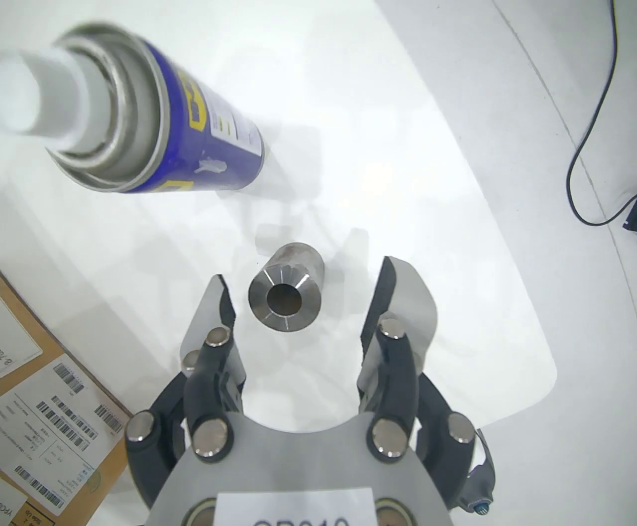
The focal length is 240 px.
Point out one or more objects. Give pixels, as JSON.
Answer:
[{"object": "short metal tube", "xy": [288, 293]}]

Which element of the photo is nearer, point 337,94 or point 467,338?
point 337,94

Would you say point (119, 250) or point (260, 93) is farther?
point (119, 250)

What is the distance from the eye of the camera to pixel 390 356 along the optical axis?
7.1cm

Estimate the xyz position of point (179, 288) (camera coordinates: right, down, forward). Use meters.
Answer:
(-0.103, 0.020, 0.191)

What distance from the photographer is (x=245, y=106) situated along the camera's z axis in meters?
0.140

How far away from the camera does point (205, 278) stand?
7.31 inches

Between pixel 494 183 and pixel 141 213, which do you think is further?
pixel 494 183

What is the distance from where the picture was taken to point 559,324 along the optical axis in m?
0.758

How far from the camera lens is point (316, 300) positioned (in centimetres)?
11.4

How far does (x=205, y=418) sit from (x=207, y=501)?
17 millimetres

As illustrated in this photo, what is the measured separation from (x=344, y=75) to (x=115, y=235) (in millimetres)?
195

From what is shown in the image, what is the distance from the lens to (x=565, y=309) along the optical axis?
743mm

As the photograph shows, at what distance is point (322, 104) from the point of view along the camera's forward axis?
136 millimetres

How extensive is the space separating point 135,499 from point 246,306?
36.1cm

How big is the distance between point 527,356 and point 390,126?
0.198 meters

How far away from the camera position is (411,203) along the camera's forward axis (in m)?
0.150

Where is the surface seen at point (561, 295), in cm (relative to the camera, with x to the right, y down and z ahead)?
(82.5, 9.8, 73.1)
